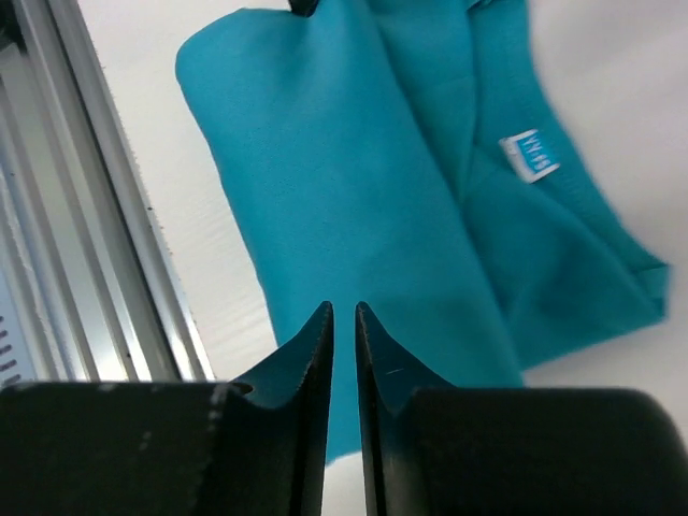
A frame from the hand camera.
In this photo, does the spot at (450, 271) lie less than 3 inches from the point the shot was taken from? no
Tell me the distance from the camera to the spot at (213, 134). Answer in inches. roughly 8.4 inches
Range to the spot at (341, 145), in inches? roughly 7.4 inches
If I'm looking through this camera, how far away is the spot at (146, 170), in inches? roughly 11.1 inches
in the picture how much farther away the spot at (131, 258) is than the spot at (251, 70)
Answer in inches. roughly 3.7 inches
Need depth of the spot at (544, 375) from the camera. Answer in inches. roughly 8.3 inches
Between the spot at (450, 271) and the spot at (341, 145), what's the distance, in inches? roughly 2.9 inches
